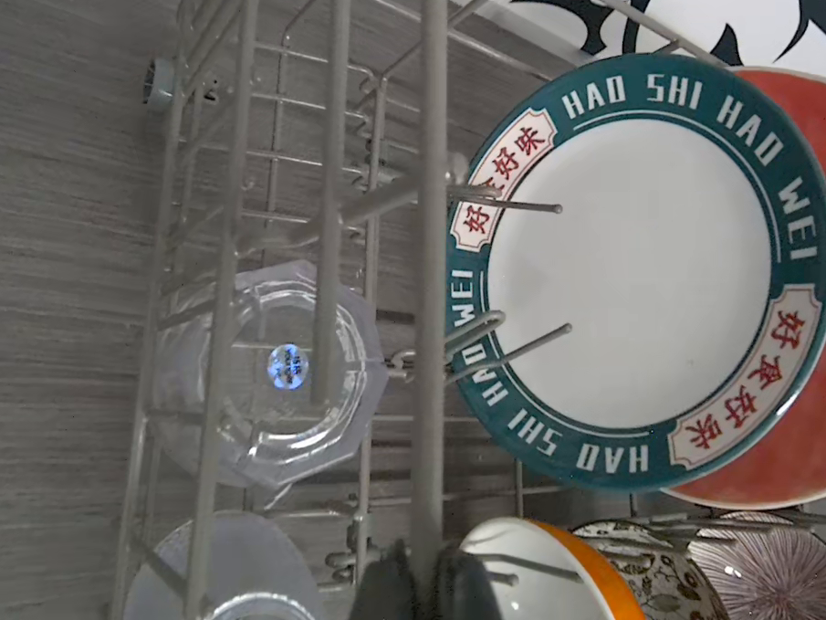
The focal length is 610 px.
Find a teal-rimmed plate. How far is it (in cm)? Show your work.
Pixel: (684, 257)
Edge pixels: (642, 55), (642, 489)
Apparent size = 489 - 55 = 434 px
Physical size ≈ 19.3 cm
Distance = focal length · physical size / apparent size = 610 · 19.3 / 434 = 27.1 cm
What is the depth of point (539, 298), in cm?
32.0
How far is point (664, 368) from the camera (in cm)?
28.3
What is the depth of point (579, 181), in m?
0.320
